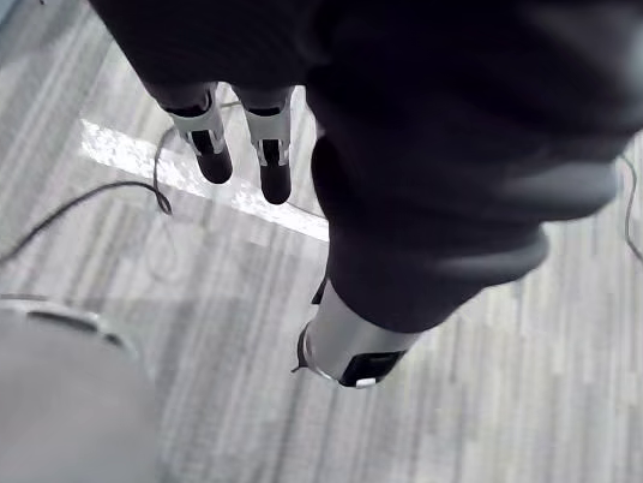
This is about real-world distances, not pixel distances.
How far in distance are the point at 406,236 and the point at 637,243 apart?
1361mm

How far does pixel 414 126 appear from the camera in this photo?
62 millimetres

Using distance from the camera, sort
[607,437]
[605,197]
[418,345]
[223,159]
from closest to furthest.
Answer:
[605,197]
[223,159]
[418,345]
[607,437]

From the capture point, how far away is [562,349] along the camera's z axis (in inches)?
35.68

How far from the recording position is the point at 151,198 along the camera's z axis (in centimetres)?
58.1

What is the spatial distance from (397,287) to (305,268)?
58.5cm

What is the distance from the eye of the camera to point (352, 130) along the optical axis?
69 mm

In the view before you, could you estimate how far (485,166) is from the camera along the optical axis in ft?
0.202

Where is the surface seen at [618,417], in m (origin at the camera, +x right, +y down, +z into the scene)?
(0.777, 0.461, 0.952)

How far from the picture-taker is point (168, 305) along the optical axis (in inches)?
22.79

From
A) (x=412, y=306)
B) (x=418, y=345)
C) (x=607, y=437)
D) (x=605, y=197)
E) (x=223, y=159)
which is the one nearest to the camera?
(x=605, y=197)

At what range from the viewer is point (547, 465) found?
32.94 inches

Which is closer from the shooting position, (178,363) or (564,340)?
(178,363)

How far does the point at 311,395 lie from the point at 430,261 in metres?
0.625

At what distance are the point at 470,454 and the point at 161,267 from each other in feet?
2.368

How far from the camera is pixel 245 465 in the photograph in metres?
0.581

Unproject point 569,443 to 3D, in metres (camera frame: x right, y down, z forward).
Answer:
(0.594, 0.486, 0.871)

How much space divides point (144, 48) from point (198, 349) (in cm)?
57.6

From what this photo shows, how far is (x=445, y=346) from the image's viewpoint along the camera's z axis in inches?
30.43

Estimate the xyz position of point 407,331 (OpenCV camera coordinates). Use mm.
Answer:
(27, 29, 115)

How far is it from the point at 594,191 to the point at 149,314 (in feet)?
1.992

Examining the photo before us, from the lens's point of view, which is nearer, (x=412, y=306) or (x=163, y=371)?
(x=412, y=306)

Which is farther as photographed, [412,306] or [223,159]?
[223,159]
